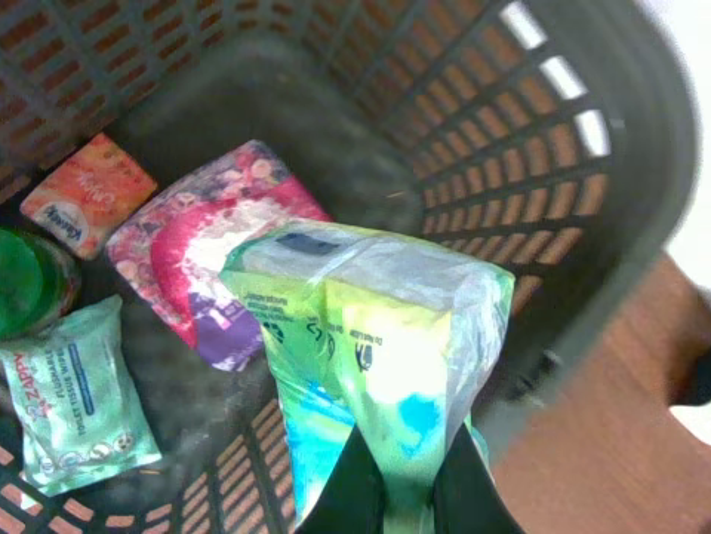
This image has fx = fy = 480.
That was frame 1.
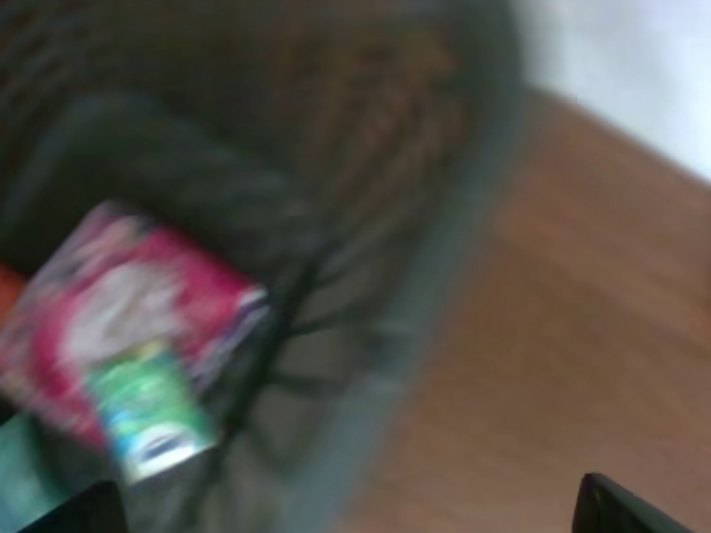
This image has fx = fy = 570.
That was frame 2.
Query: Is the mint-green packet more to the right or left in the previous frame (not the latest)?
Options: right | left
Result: left
